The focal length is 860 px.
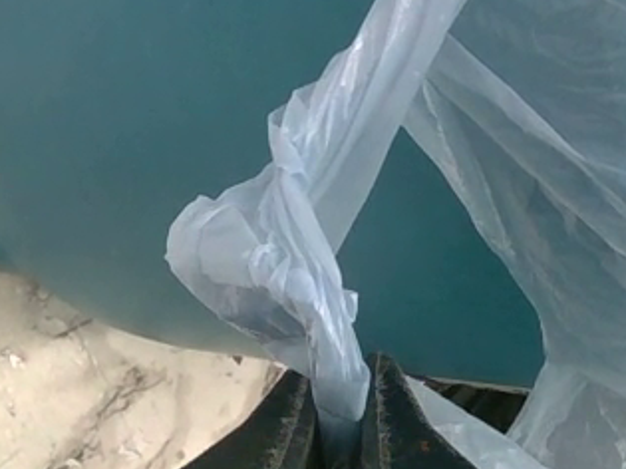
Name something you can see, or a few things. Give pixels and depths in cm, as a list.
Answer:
- bag (283, 253): 12.0 cm

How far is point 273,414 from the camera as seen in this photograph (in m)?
0.112

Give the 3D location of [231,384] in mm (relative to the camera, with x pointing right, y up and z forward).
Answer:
(-38, -72, 414)

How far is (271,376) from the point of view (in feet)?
1.421

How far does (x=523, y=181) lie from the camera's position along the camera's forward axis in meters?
0.155

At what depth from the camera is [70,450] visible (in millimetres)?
351

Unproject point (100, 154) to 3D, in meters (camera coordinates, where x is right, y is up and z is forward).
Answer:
(-0.052, 0.020, 0.218)

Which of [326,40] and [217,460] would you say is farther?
[326,40]

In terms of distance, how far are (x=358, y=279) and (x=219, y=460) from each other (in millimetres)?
90

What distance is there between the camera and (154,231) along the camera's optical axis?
0.721 ft

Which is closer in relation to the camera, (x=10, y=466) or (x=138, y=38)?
(x=138, y=38)

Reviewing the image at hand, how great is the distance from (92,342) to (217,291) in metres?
0.251

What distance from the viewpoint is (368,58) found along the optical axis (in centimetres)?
12.4

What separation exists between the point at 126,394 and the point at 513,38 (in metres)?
0.271

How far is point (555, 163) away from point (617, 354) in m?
0.043

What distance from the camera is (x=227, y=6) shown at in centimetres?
17.7

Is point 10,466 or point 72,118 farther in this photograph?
point 10,466

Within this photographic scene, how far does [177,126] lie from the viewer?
0.644 feet
